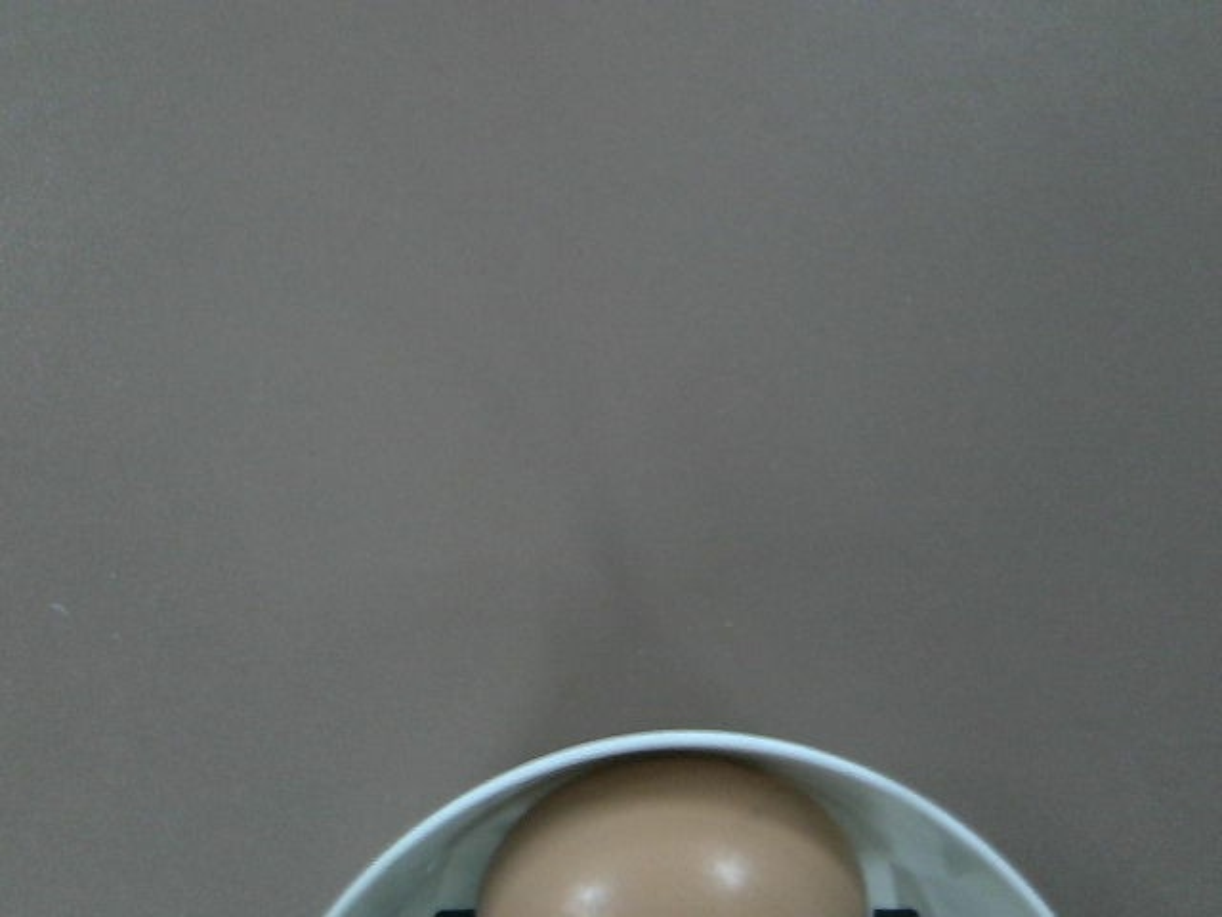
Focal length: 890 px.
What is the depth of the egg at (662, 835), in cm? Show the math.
Physical size ≈ 5.4 cm
Edge pixels: (508, 835), (842, 835)
Apparent size = 842 − 508 = 334 px
Distance from the camera = focal length × physical size / apparent size = 890 × 5.4 / 334 = 14.4 cm
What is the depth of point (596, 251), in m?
0.175
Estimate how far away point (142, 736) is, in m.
0.165
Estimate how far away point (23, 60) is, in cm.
17.8
